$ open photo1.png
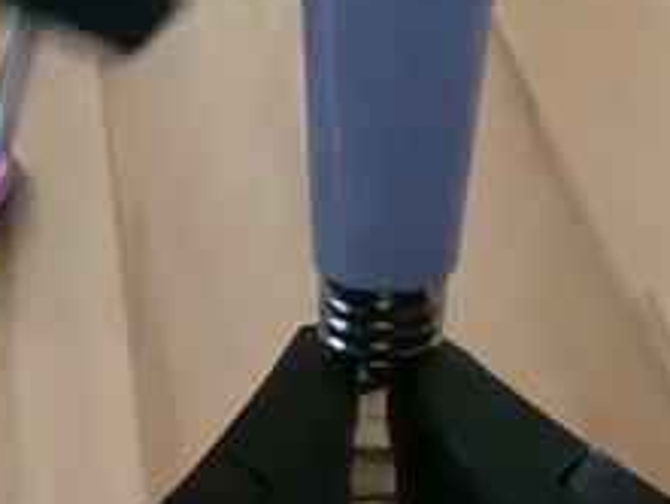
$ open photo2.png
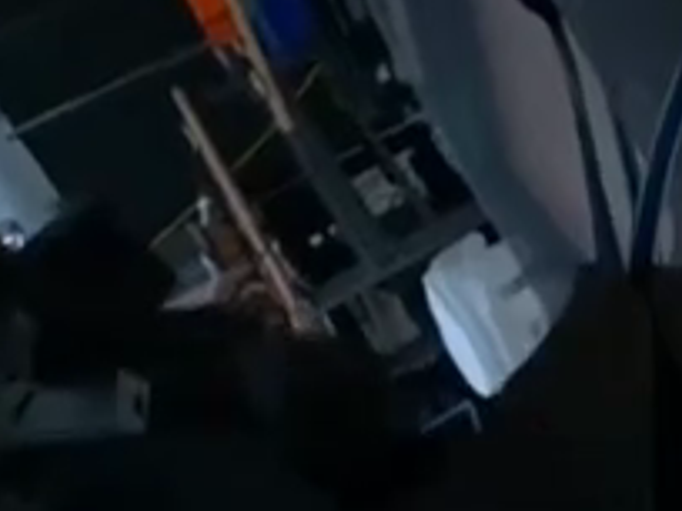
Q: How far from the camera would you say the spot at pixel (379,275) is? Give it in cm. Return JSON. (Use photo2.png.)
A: {"estimate_cm": 368.0}
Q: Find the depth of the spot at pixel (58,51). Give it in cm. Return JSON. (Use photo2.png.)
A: {"estimate_cm": 451.5}
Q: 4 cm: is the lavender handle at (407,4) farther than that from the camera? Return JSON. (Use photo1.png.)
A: {"estimate": true}
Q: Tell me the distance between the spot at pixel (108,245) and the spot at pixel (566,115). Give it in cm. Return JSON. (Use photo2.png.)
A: {"estimate_cm": 21.1}
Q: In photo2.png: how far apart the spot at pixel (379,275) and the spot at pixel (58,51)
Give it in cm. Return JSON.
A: {"estimate_cm": 172.9}
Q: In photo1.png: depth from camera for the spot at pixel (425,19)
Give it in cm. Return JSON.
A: {"estimate_cm": 7.7}
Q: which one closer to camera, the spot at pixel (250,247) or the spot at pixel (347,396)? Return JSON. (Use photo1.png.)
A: {"estimate": "spot at pixel (347,396)"}
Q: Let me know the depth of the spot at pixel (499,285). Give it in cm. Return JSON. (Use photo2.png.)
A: {"estimate_cm": 316.0}
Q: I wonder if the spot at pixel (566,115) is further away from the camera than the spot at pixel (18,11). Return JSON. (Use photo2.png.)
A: {"estimate": false}
